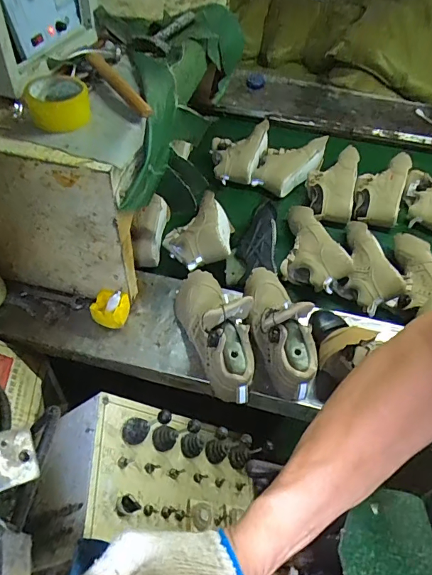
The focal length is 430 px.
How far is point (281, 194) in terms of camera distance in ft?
4.08

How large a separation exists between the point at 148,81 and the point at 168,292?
423mm

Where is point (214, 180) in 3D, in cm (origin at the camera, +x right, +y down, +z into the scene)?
(-0.3, -30.2, 122.0)

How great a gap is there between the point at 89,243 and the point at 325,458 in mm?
578

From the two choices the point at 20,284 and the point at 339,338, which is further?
the point at 20,284

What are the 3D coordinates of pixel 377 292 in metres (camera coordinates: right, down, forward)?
(0.365, 0.012, 0.976)

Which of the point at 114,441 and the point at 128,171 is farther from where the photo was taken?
the point at 128,171

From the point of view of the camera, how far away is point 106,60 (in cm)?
84.6

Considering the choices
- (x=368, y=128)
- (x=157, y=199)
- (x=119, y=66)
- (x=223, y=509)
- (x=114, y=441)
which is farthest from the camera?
(x=368, y=128)

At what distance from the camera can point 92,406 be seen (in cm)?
67.1

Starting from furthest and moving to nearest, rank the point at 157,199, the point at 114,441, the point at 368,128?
1. the point at 368,128
2. the point at 157,199
3. the point at 114,441

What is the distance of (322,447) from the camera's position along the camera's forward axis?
1.147 ft

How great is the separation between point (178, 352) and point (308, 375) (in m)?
0.26

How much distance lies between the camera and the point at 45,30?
79.6 cm

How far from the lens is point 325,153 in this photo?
1.31m

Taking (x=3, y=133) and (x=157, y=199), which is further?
(x=157, y=199)

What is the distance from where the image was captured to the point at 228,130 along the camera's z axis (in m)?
1.49

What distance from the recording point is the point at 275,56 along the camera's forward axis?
7.458 ft

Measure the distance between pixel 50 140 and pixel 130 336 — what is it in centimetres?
39.0

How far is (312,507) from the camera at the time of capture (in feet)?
1.10

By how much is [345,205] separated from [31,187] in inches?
30.28

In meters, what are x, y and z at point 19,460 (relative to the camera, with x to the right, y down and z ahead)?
(-0.165, 0.145, 0.363)

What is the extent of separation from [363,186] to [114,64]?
2.374 feet
